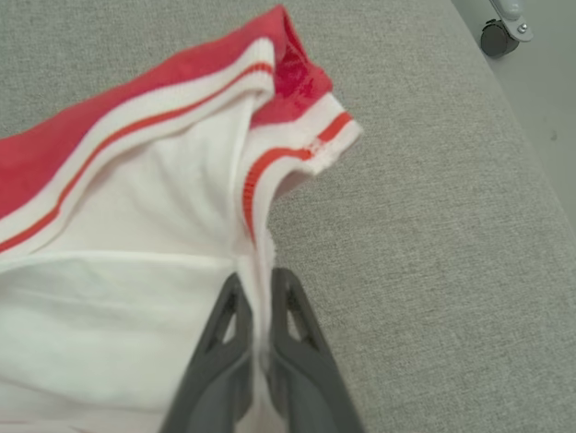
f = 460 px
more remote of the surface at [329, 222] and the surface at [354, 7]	the surface at [354, 7]
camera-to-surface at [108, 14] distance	0.235 m
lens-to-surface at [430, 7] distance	0.311 m
